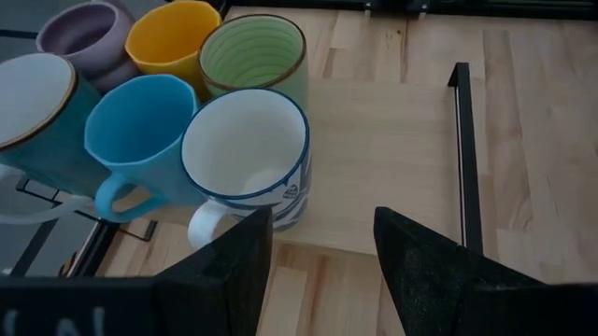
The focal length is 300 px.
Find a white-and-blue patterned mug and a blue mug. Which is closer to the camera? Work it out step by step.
White-and-blue patterned mug: at (222, 146), depth ≈ 21.0 cm
Blue mug: at (142, 115), depth ≈ 25.4 cm
Comparison: 21.0 < 25.4
Closer: white-and-blue patterned mug
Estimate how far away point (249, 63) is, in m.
0.274
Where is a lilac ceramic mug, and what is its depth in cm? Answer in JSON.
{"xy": [81, 35], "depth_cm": 28.6}
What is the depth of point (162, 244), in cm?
42.8
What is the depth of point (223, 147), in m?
0.210
